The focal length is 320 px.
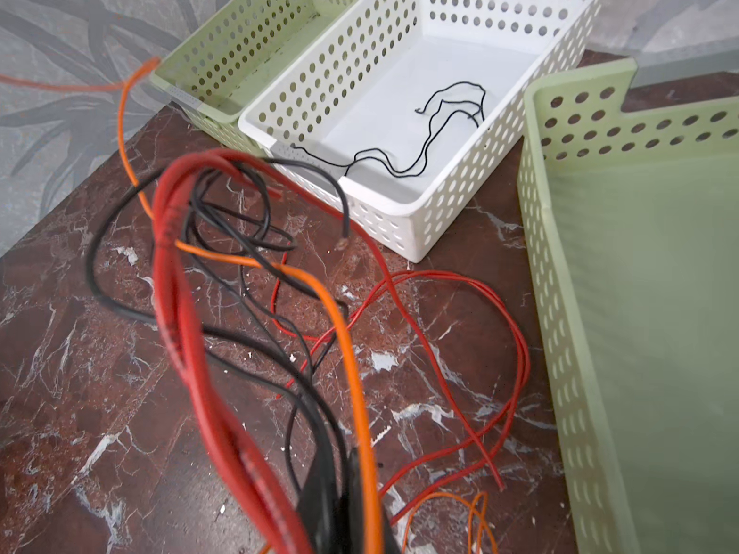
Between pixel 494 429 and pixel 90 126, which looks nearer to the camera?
pixel 494 429

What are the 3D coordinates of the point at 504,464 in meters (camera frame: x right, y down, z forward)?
(0.084, 0.112, 0.212)

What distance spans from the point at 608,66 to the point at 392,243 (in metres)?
0.18

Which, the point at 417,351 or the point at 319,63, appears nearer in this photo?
the point at 417,351

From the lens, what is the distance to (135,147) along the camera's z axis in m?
0.47

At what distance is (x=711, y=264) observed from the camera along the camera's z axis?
24.0 cm

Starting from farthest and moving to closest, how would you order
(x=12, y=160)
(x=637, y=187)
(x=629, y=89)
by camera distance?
(x=12, y=160)
(x=637, y=187)
(x=629, y=89)

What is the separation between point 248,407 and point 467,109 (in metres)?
0.35

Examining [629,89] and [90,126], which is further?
[90,126]

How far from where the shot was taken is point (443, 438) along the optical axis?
224 mm

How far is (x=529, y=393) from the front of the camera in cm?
22.8

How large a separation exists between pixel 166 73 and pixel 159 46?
0.20m

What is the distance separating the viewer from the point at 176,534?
0.737ft

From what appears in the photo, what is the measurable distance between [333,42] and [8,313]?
0.52 metres

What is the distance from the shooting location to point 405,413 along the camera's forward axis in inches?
9.26

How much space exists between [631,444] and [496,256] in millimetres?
138

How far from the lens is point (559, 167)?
28.7cm

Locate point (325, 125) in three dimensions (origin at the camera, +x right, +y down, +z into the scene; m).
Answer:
(-0.054, -0.168, 0.373)

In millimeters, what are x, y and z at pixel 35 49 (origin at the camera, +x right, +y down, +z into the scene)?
(-478, -305, 405)

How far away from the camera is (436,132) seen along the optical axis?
0.34 m

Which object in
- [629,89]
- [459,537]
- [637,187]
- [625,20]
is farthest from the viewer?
[625,20]

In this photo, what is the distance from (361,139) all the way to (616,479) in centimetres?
33.3

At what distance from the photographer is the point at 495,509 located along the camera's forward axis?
20.3cm
